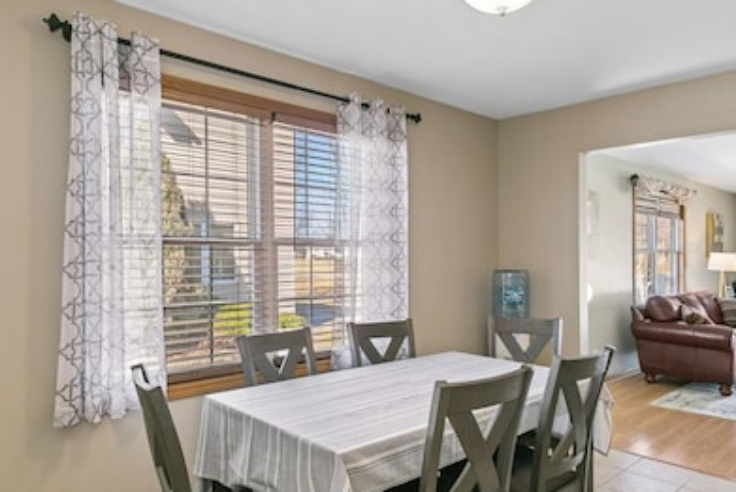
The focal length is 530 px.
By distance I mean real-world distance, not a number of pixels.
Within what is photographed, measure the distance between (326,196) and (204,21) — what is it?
1187mm

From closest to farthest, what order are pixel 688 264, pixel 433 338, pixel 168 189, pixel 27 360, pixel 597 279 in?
1. pixel 27 360
2. pixel 168 189
3. pixel 433 338
4. pixel 597 279
5. pixel 688 264

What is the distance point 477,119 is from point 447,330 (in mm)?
1815

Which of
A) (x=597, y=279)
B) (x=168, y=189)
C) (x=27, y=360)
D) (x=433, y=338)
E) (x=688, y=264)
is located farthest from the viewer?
(x=688, y=264)

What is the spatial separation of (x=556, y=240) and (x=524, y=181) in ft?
1.93

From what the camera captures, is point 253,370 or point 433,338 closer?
point 253,370

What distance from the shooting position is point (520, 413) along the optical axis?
174 centimetres

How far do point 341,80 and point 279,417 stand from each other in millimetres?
2351

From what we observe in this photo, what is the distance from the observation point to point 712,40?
289 centimetres

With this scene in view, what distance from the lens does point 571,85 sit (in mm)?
3734

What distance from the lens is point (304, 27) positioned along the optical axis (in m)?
2.88

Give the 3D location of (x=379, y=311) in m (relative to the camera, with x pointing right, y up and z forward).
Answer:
(0.08, -0.45, 3.56)

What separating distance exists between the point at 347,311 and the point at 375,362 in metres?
0.46

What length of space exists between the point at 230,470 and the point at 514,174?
347 cm

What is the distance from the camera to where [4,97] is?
2.31 meters

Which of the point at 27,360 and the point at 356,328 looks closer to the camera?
the point at 27,360

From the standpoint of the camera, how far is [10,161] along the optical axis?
2.32 m

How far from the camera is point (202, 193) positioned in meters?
2.89

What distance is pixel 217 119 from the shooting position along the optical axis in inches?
117

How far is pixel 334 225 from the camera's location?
11.2ft

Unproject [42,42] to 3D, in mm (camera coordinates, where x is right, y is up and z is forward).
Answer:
(-1417, 886, 2411)

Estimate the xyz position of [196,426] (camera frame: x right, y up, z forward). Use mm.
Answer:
(-896, -955, 2825)
